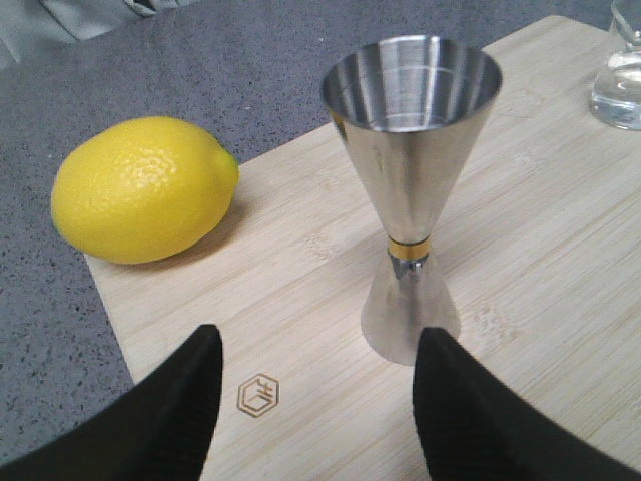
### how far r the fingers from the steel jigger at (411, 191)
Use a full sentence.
From the fingertips, the distance to the steel jigger at (411, 191) comes to 52 mm.

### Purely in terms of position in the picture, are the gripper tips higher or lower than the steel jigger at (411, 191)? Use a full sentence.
The gripper tips are lower in the picture.

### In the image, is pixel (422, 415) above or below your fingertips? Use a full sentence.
Pixel (422, 415) appears below the fingertips in the image.

